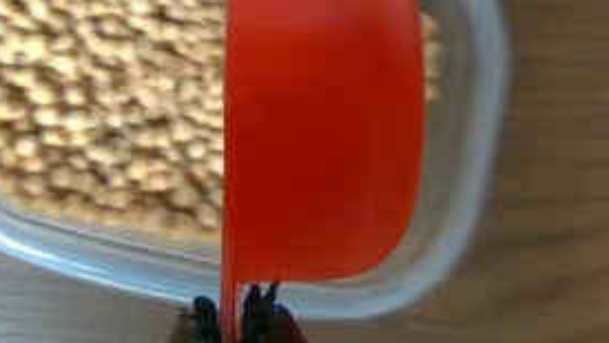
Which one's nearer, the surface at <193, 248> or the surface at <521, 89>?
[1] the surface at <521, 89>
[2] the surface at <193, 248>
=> 2
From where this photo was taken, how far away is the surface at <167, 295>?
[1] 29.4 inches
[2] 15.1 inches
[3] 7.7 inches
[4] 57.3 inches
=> 3
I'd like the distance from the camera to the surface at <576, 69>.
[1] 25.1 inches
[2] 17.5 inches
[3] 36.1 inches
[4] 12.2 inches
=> 4
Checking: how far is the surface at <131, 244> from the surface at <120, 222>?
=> 0.4 inches
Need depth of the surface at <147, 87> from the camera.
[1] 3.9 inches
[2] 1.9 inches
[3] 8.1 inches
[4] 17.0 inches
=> 3
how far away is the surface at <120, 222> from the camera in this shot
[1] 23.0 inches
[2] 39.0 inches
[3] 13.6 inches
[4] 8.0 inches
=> 4
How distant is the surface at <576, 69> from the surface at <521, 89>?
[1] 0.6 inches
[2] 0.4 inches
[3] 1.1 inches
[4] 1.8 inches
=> 3
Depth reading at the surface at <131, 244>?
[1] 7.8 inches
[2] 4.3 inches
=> 1
